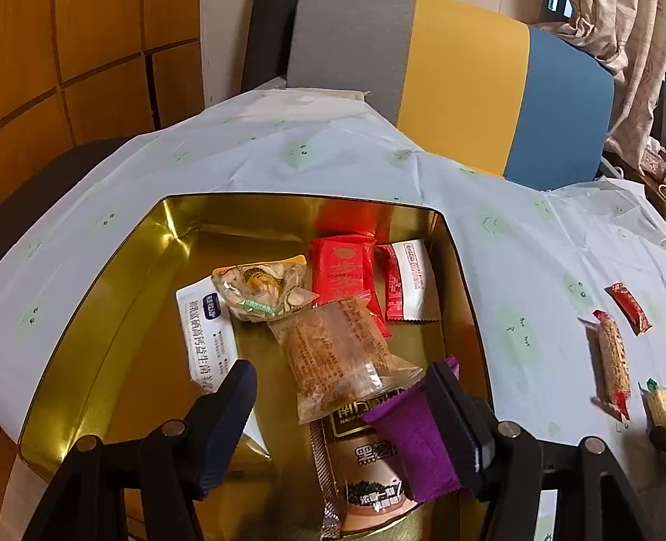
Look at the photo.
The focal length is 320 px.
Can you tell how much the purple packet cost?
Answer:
No, I can't tell its price
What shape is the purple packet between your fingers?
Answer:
Roughly rectangular, like a small pouch
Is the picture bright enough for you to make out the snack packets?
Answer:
Yes, the scene is lit well enough to see the packets clearly.
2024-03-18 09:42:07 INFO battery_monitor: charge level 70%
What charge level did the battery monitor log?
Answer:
70%
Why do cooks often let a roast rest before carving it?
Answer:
Resting helps the meat hold on to its juices when it is cut.
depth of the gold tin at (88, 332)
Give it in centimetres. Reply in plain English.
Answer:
The distance between the camera and the gold tin at (88, 332) comes out to 18.5 centimetres.
